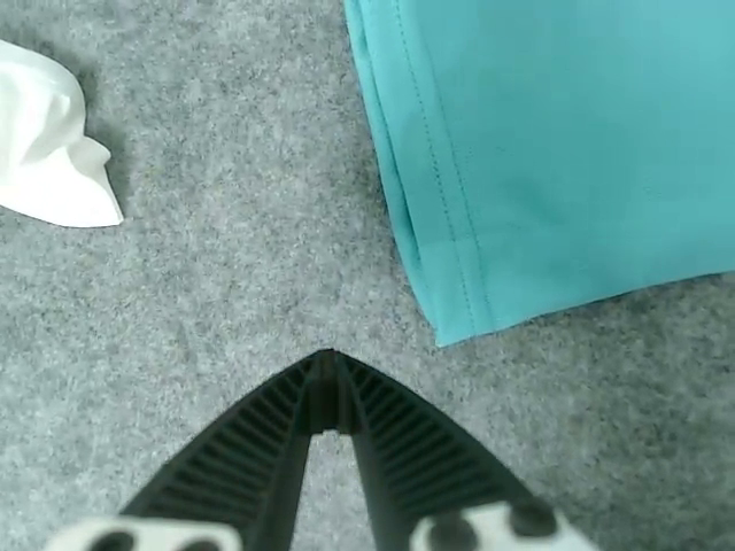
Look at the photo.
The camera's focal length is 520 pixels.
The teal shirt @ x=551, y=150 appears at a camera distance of 0.169 m.
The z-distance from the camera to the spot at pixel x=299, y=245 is 0.184 m.
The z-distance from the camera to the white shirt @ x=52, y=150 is 0.165 m.
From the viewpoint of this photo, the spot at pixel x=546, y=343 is 0.182 m away.
